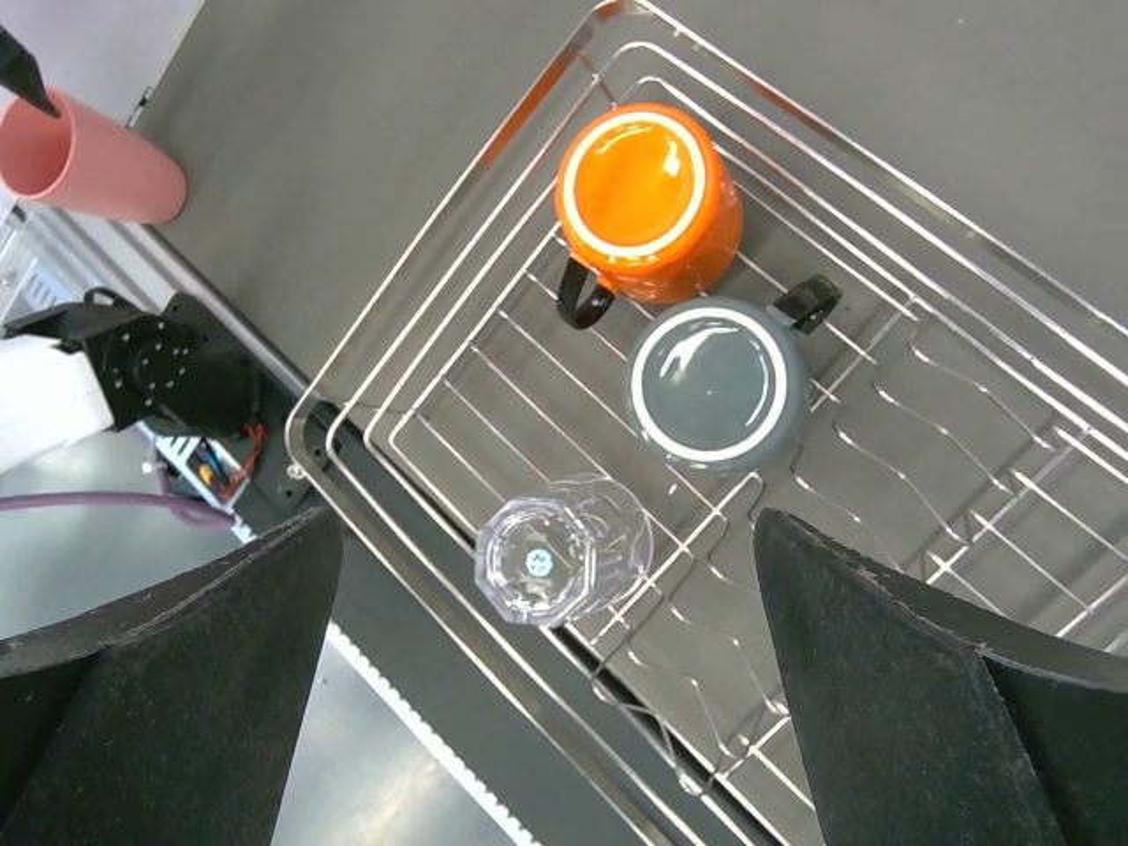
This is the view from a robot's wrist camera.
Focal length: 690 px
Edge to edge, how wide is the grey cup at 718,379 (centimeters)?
8.3 centimeters
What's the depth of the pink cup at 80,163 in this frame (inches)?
18.5 inches
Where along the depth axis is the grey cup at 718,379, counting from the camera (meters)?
0.318 meters
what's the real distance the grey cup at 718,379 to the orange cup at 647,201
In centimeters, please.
9.3 centimeters
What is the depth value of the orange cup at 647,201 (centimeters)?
33.3 centimeters
